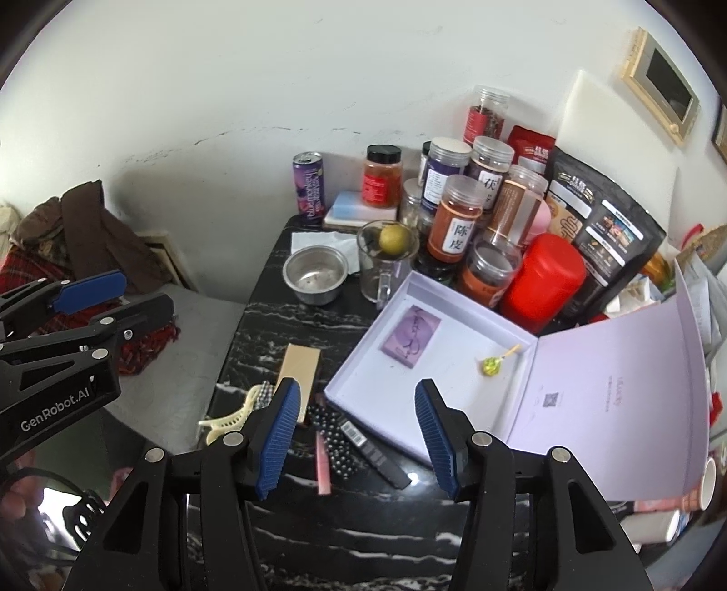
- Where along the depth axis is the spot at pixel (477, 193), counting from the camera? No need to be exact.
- That's 0.31 meters.
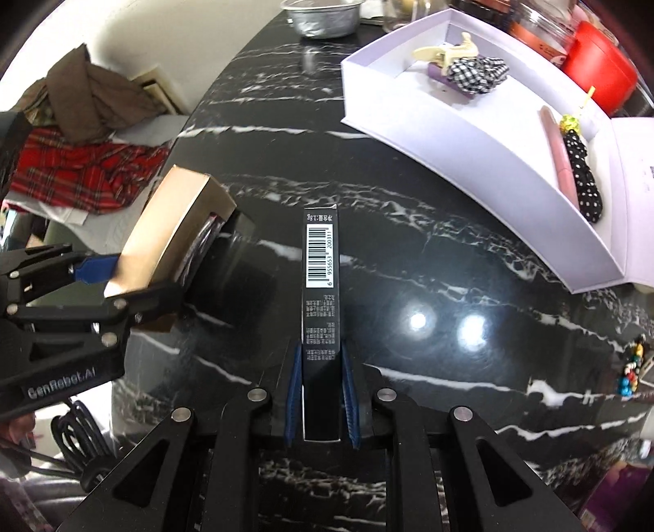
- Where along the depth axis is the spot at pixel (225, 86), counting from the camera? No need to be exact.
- That's 0.19 meters.
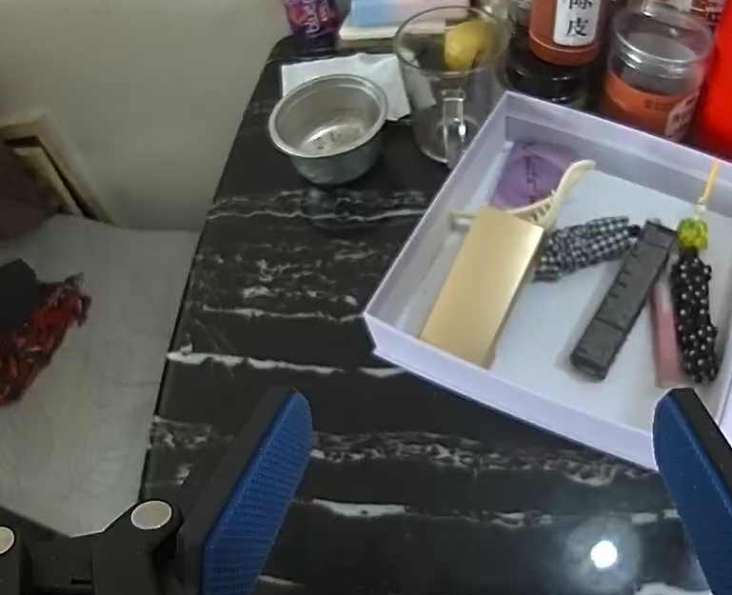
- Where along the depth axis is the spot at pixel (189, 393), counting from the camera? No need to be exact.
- That's 0.42 meters.
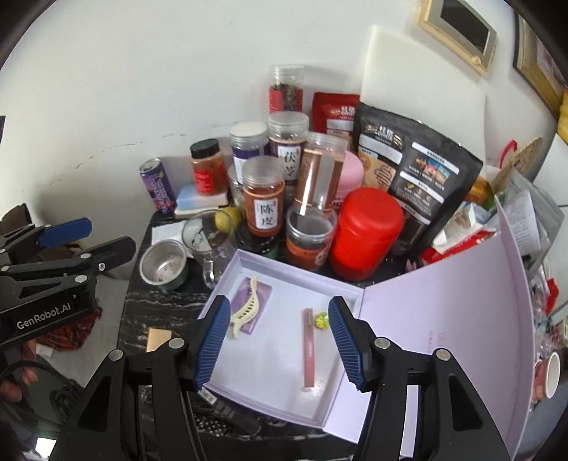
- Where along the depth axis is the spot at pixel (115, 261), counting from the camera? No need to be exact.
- That's 0.12 meters.
